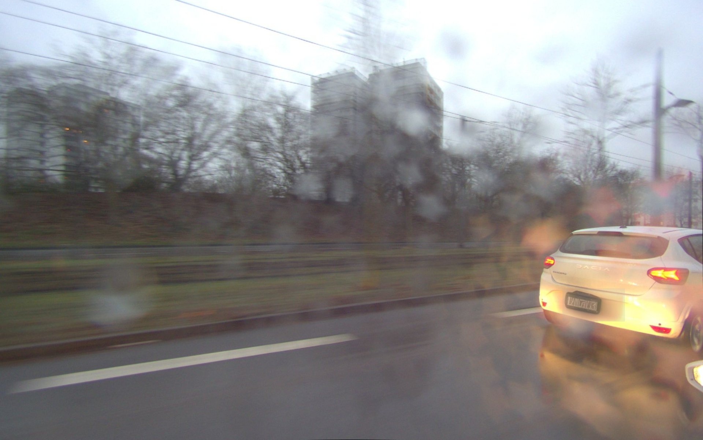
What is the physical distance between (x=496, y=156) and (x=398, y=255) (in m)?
16.4

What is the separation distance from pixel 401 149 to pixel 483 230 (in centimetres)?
1449

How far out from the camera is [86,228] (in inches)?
853

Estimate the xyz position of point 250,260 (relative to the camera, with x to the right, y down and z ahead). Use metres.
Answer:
(-3.39, 1.20, 11.80)

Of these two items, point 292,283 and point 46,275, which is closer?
point 292,283

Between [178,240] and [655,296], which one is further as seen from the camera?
[178,240]

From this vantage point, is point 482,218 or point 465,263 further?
point 482,218

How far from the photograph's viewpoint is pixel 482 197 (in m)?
43.6

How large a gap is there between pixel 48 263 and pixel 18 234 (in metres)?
12.8

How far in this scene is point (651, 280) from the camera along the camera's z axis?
3.81m

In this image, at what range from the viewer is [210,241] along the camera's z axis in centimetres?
2241

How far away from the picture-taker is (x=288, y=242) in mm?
25278

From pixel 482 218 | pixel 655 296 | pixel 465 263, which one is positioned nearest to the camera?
pixel 655 296

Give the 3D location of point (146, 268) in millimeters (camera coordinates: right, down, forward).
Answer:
(-5463, 1163, 9475)

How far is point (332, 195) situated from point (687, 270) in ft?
111

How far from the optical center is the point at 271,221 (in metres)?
29.7

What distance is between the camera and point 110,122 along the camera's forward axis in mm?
23051

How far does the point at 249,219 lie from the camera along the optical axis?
95.0 ft

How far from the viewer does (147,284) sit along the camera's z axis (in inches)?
284

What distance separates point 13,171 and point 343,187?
26283mm

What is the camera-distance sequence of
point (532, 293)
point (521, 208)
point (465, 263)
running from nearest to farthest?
point (532, 293)
point (465, 263)
point (521, 208)

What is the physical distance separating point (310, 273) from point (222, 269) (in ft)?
7.69

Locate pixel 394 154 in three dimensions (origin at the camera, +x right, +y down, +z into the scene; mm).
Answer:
(4052, -6589, 36547)
